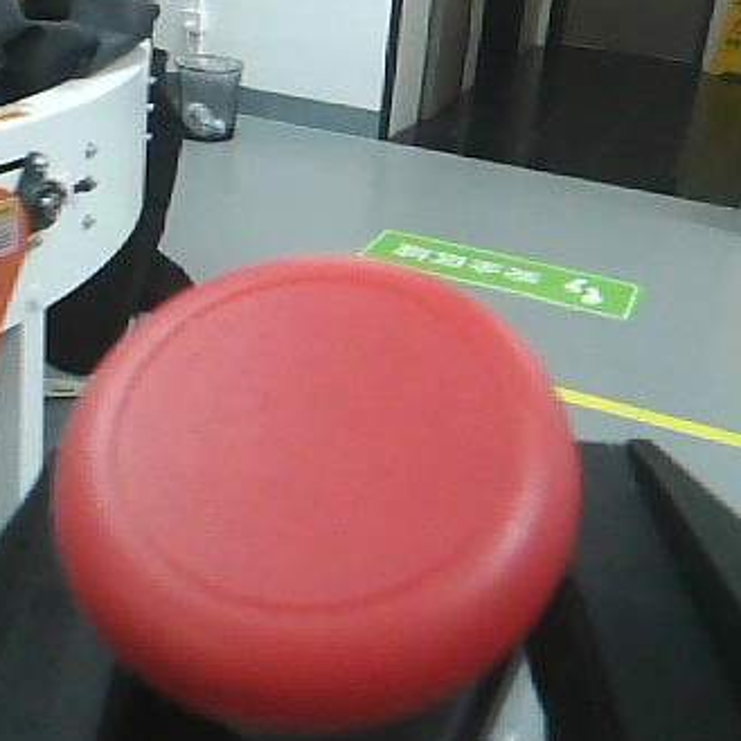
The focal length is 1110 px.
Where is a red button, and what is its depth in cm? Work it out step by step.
Pixel: (316, 485)
Edges: (57, 495), (579, 495)
Apparent size = 579 - 57 = 522 px
True size ≈ 3.6 cm
Distance from the camera = focal length * true size / apparent size = 1110 * 3.6 / 522 = 7.7 cm
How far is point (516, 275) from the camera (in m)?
3.131
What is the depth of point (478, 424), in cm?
7.9
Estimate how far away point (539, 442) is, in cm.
7.9
